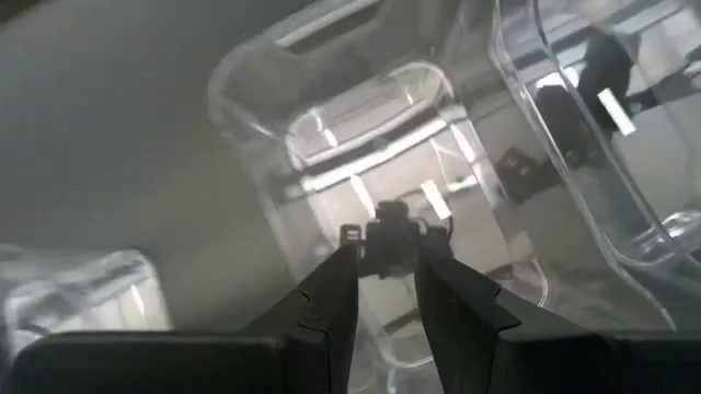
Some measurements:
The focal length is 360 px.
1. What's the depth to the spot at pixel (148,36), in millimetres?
323 millimetres
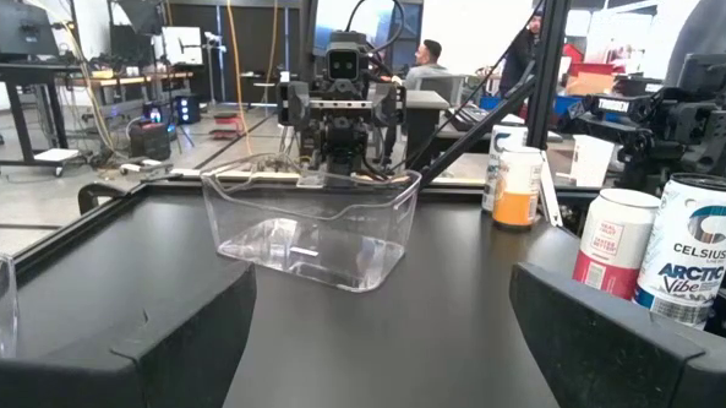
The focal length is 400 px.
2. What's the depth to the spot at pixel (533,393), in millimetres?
315 millimetres
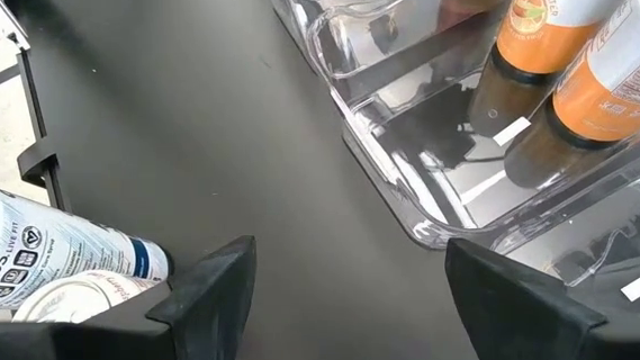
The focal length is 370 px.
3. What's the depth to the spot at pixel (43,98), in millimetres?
400 millimetres
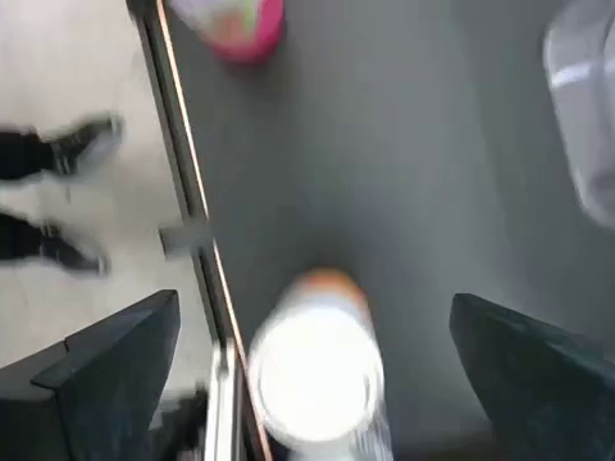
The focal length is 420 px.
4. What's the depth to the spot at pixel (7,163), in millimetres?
1007 millimetres
